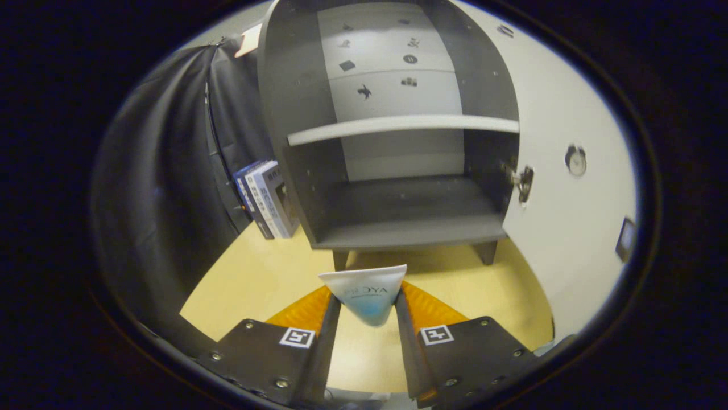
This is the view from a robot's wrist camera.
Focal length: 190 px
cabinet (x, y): column 398, row 228
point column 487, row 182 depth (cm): 34
